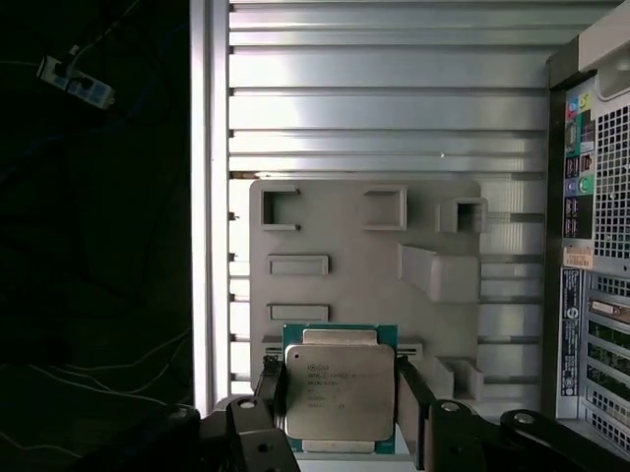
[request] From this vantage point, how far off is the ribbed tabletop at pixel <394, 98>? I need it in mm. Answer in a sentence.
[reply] The depth of the ribbed tabletop at pixel <394, 98> is 368 millimeters.
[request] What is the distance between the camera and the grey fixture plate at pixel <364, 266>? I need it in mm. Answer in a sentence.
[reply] From the viewpoint of this photo, the grey fixture plate at pixel <364, 266> is 370 millimeters away.
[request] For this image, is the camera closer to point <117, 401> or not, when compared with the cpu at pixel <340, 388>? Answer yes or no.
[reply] no
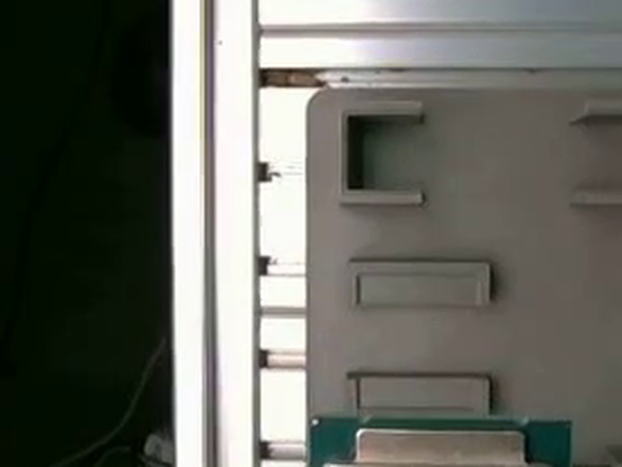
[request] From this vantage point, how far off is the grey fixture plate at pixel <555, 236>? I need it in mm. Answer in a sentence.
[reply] The depth of the grey fixture plate at pixel <555, 236> is 362 millimeters.
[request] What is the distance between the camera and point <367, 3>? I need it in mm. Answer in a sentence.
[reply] From the viewpoint of this photo, point <367, 3> is 373 millimeters away.
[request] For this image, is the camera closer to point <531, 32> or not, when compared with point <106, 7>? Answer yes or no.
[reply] yes
